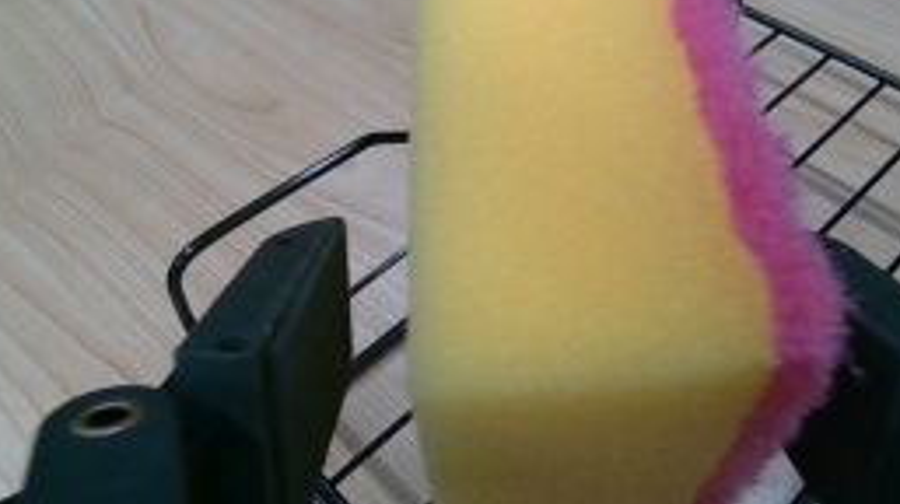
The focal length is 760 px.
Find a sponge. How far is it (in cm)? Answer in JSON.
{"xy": [628, 295], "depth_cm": 5.1}
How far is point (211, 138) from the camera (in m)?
0.27
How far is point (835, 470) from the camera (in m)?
0.09
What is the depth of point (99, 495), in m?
0.06
